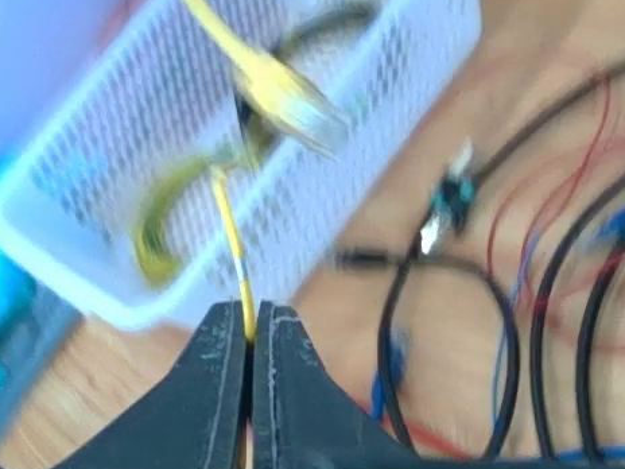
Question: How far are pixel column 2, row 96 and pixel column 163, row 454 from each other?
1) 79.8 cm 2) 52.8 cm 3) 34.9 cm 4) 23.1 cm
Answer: 1

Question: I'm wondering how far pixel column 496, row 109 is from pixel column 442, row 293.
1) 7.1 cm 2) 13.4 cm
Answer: 2

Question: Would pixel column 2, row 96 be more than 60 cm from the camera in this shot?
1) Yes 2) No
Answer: 1

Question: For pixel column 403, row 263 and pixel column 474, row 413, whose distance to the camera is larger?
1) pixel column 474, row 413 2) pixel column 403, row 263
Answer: 2

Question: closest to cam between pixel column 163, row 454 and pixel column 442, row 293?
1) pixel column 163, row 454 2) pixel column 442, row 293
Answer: 1

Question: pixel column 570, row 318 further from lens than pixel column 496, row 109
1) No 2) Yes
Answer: 1

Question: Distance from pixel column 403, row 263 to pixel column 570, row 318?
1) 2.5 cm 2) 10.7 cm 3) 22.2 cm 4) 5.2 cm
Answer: 2

